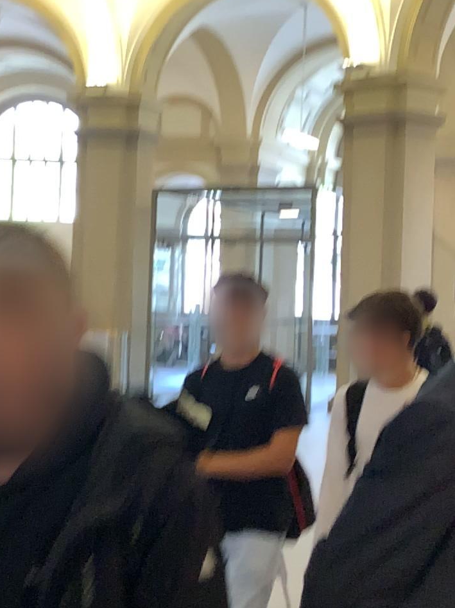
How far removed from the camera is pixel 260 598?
357 cm

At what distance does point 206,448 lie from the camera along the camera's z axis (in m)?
3.46

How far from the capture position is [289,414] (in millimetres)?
3489

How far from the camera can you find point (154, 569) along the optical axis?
137 centimetres

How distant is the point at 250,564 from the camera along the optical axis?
3500 mm

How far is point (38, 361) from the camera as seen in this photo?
129 centimetres

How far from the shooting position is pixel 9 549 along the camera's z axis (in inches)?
53.8

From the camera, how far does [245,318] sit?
352cm

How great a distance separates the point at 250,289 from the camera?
3539 millimetres
